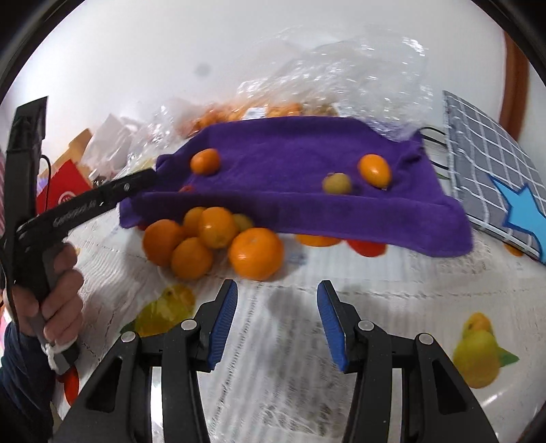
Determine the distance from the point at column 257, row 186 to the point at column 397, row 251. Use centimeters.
Best guess: 16.0 centimeters.
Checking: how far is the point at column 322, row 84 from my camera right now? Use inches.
Maybe 12.8 inches.
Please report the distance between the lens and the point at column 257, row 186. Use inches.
9.2 inches, roughly.
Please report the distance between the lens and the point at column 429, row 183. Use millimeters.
Roughly 162 millimeters.
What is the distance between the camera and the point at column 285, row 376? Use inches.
Around 4.2 inches.
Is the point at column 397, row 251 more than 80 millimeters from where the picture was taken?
Yep.
